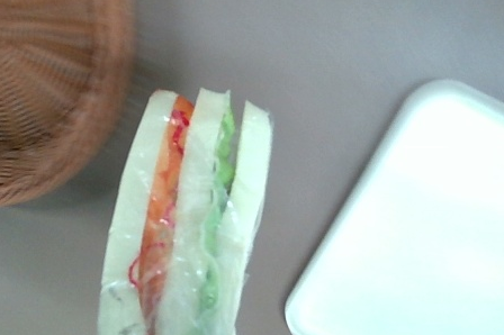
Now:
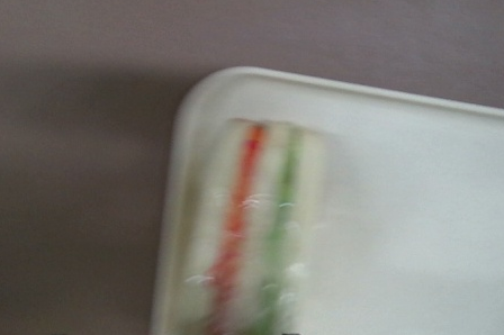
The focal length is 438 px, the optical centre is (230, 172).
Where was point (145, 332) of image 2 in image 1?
[319, 232]
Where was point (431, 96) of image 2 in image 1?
out of view
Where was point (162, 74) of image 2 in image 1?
[398, 70]
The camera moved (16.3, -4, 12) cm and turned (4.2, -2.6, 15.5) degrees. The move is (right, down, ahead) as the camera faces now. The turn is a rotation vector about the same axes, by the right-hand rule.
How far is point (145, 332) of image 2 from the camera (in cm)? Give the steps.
Same point in image 1: (319, 232)
Lens distortion: small
Corrected for the turn = (319, 232) rotated by (-4.2, 2.6, -15.5) degrees = (358, 236)
Parallax in x = 358 − 145 = 213 px
Pixels from centre = 358 − 230 = 128 px
Depth = (focal length × move right − pixels from centre × move ahead) ÷ parallax = (438 × 16.3 − 128 × 12) ÷ 213 = (7139.4 − 1536) ÷ 213 = 5603.4 ÷ 213 = 26.3 cm
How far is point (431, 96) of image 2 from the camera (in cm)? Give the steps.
Same point in image 1: out of view, so can't triangulate
Depth by eye ≈ 22.0 cm
